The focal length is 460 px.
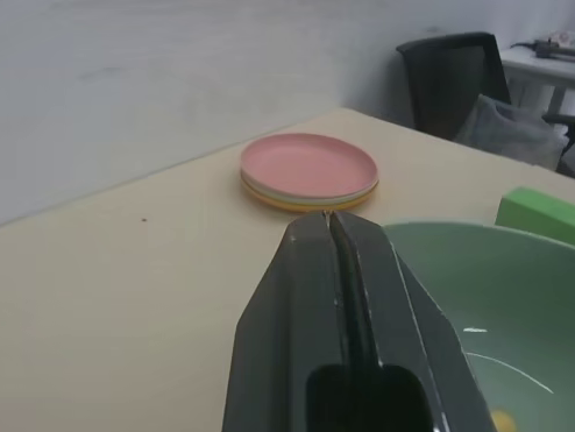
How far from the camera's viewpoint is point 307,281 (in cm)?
6.8

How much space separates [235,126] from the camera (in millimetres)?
737

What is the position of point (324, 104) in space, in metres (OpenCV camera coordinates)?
(0.069, -0.209, 0.852)

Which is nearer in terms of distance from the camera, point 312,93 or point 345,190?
point 345,190

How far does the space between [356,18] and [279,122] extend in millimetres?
241

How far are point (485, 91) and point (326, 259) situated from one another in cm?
117.4

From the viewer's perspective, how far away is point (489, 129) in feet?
3.03

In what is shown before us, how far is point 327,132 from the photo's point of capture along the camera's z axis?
806 mm

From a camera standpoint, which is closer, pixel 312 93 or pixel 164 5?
pixel 164 5

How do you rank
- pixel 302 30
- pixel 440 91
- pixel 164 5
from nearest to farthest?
1. pixel 164 5
2. pixel 302 30
3. pixel 440 91

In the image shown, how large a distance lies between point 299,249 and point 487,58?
1204 millimetres

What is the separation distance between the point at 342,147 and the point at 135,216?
12.25 inches

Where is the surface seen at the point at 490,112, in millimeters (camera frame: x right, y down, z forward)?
(425, -217, 941)

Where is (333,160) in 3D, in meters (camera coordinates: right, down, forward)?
(0.069, -0.084, 0.689)

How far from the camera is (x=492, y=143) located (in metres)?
0.90

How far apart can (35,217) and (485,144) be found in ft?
2.66

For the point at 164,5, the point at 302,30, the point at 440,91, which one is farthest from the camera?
the point at 440,91

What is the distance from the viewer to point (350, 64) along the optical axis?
0.86 metres

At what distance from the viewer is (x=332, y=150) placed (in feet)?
2.29

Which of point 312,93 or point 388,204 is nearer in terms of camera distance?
point 388,204

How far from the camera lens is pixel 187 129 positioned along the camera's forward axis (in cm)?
68.0

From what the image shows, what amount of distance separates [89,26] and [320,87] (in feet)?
1.37

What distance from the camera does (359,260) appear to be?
7.2 centimetres
